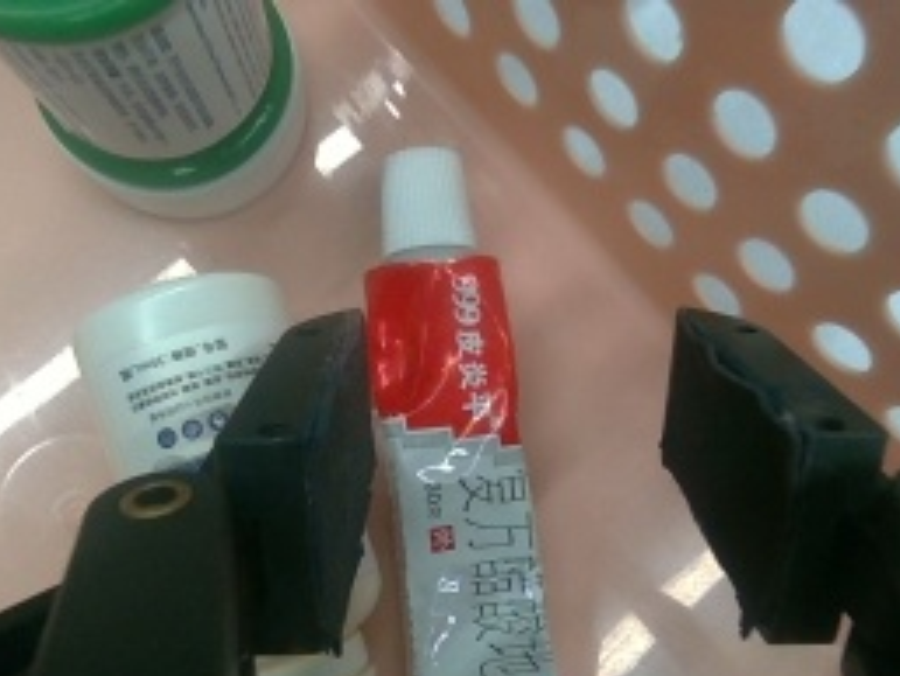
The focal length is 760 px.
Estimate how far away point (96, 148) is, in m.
0.110
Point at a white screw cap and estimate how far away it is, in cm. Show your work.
Position in the image: (428, 201)
Opposite edges: (420, 147), (429, 245)
Span in the image = sqrt((429 - 420)^2 + (245 - 147)^2) = 98 px
Actual span: about 1.6 cm
Distance = focal length * actual span / span in the image = 760 * 1.6 / 98 = 12.4 cm
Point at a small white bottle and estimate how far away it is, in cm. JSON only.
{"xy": [173, 376], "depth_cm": 9.8}
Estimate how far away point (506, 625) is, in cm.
11.4
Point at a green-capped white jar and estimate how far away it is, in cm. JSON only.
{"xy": [159, 89], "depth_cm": 9.4}
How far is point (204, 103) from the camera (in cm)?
10.2
